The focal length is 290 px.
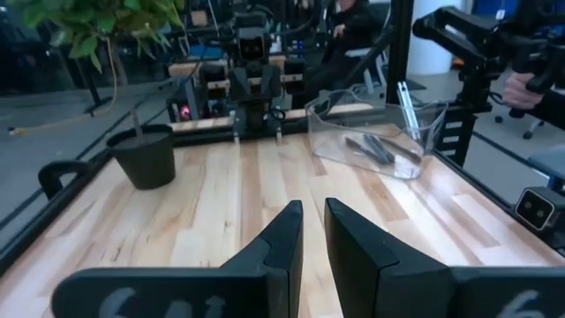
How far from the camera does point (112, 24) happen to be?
0.39 m

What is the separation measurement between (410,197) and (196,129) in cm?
55.6

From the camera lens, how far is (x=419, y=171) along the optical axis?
1.719 ft

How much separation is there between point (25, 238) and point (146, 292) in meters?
0.54

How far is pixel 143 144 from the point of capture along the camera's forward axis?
502 millimetres

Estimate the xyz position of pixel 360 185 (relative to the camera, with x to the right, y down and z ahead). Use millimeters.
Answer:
(135, 42, 513)

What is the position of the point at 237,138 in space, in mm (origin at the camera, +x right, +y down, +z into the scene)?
(-119, -58, 706)

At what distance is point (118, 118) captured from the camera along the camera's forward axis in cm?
354.2

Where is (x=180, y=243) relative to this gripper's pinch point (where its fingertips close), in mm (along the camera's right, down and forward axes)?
(-162, 100, 304)

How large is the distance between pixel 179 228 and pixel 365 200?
0.988 feet

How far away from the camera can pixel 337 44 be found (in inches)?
76.21

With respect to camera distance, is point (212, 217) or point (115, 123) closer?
point (212, 217)

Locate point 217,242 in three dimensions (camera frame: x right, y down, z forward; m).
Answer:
(-0.097, 0.116, 0.410)

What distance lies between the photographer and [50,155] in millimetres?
2763

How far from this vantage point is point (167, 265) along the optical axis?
0.38m

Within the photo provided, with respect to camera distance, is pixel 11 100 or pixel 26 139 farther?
pixel 11 100

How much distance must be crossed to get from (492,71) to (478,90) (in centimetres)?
5.4

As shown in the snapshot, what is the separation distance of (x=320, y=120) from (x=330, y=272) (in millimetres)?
310

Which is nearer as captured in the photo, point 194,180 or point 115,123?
point 194,180

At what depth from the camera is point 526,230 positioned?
385 millimetres

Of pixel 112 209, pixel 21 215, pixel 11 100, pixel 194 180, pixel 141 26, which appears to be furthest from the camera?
pixel 11 100

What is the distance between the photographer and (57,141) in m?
3.06

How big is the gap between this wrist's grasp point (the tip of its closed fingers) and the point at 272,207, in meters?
0.37

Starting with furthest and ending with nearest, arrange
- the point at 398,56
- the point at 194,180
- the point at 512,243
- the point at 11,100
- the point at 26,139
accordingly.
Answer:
the point at 11,100, the point at 26,139, the point at 398,56, the point at 194,180, the point at 512,243

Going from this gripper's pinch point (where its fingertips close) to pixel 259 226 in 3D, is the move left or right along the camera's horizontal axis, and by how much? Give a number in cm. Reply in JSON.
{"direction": "left", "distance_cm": 5.0}

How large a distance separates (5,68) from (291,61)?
5.77 metres

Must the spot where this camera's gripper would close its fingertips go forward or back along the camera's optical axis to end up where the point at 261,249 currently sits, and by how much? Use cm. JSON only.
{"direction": "back", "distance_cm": 4.3}
